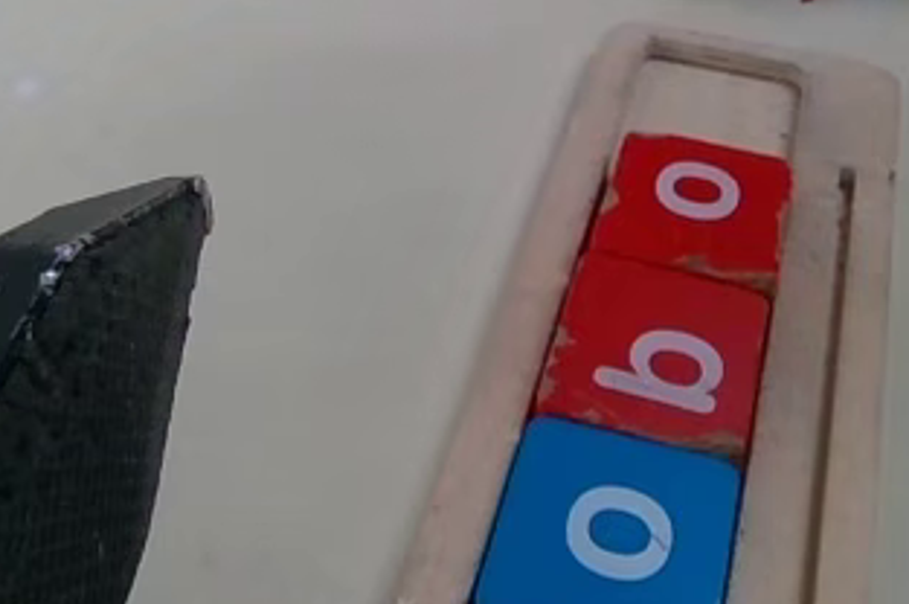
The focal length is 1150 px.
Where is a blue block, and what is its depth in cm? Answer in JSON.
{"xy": [617, 527], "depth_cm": 15.5}
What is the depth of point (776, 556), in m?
0.157
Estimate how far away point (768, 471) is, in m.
0.166
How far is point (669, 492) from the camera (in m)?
0.159
